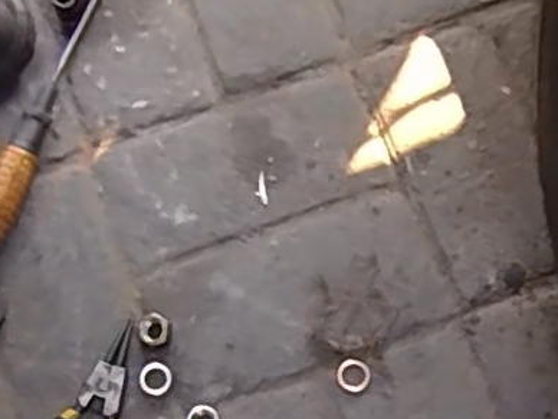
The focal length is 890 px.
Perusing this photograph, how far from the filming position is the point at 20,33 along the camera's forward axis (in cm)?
60.7

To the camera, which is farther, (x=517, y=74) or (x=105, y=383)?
(x=517, y=74)

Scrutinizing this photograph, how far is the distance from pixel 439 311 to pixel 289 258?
10.5cm

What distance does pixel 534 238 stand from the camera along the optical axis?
0.614 metres

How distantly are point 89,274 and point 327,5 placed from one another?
0.855 feet

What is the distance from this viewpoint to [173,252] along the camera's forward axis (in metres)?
0.599

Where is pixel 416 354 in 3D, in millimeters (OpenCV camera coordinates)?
(89, 95, 580)

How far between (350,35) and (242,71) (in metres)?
0.083

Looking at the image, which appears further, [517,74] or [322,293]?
[517,74]

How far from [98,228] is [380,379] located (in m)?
0.214

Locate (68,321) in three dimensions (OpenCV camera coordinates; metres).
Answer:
(-0.139, 0.074, 0.578)

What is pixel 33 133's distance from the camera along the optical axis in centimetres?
60.3

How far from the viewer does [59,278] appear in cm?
58.8

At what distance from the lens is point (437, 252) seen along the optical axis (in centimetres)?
60.7

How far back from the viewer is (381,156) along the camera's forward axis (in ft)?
2.066

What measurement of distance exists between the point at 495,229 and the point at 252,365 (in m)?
0.189

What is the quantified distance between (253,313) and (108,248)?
0.355ft

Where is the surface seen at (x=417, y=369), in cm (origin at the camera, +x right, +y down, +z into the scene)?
(9.0, 10.4, 57.7)

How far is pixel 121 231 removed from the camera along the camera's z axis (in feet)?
1.977

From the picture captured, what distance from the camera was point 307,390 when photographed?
571mm

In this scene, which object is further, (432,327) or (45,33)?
(45,33)
